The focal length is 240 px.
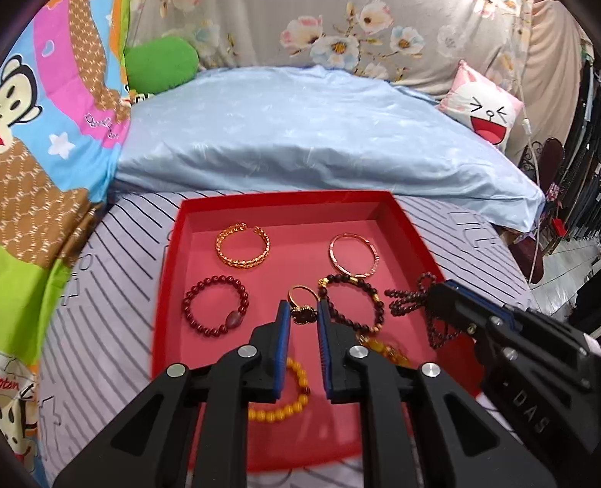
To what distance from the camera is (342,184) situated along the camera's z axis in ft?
1.31

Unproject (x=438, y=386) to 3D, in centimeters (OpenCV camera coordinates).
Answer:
(4.3, 4.5, 5.5)

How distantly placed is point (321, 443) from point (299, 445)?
1.7 cm

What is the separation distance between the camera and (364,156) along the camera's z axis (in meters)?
0.37

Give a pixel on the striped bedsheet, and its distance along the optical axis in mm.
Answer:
(111, 303), 187 mm

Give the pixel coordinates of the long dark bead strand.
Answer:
[410,299]

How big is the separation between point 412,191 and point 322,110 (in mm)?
287

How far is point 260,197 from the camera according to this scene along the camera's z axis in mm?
245

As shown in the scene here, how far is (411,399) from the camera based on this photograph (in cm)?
6.2

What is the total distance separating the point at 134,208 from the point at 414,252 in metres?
0.37

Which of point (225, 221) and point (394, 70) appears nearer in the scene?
point (225, 221)

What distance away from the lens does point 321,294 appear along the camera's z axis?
0.721 ft

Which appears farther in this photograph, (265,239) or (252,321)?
(265,239)

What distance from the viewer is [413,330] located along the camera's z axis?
201 mm

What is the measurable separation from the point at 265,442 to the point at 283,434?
16 millimetres

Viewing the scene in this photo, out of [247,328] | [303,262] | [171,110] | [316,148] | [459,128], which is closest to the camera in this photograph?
[247,328]

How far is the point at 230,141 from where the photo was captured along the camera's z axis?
0.35 meters

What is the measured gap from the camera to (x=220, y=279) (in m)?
0.22

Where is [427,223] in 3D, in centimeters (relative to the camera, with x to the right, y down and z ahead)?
(18.6, -3.0, 31.0)
